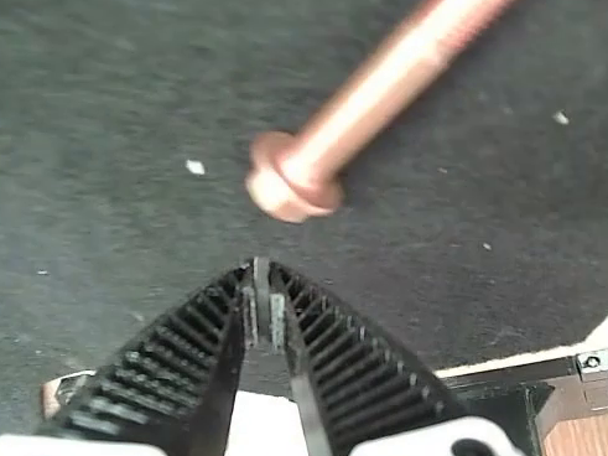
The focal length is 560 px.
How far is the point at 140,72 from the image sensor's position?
0.400ft

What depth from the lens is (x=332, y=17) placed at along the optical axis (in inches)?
4.22

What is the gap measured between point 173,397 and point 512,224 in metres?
0.092

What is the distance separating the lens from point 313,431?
92mm

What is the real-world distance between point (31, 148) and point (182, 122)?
0.042m

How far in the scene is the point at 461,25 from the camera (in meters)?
0.104

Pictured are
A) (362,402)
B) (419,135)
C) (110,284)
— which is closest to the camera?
(362,402)

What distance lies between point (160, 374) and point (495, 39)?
0.087m

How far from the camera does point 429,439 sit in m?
0.080

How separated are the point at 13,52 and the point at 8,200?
0.157ft

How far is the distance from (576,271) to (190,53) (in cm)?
11.2

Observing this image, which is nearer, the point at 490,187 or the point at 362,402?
the point at 362,402

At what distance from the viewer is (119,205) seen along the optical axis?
0.497 ft

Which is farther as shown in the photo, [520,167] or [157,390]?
[520,167]

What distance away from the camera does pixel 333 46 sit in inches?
4.38

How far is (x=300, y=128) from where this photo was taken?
12.6 cm

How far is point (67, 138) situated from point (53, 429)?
7.7cm

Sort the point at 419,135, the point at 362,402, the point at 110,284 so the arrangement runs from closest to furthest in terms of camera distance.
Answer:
1. the point at 362,402
2. the point at 419,135
3. the point at 110,284

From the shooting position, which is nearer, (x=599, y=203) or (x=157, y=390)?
(x=157, y=390)

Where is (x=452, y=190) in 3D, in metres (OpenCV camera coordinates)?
(0.036, -0.009, 0.135)

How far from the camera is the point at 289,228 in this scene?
0.150m

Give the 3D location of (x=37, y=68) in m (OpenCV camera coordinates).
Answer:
(-0.059, -0.035, 0.125)

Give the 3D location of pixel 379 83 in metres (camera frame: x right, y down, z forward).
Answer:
(0.015, -0.029, 0.112)
